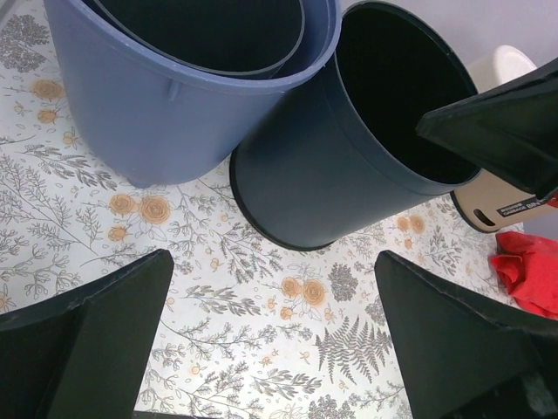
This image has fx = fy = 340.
(1) How far away from the viewer does the spot at pixel <116, 371> sit? No need to be exact. Say it as you would aloud.
Solution: Ten centimetres
(2) I want to know how far the spot at pixel <377, 67> is from the spot at pixel <116, 371>. No need to be exact. Say it as you would aloud.
Solution: Forty-three centimetres
(3) Estimate how far the spot at pixel <356, 335> lies from the spot at pixel <44, 117> in the physical scene. No need to be exact. Say it as you would aloud.
Solution: Fifty-three centimetres
(4) ok so the spot at pixel <471, 243> and the spot at pixel <332, 230>, which one is further away from the camera in this shot
Solution: The spot at pixel <471, 243>
(5) Assess if the spot at pixel <356, 335> is at a larger distance from the camera than the spot at pixel <311, 57>. (yes/no)
Solution: Yes
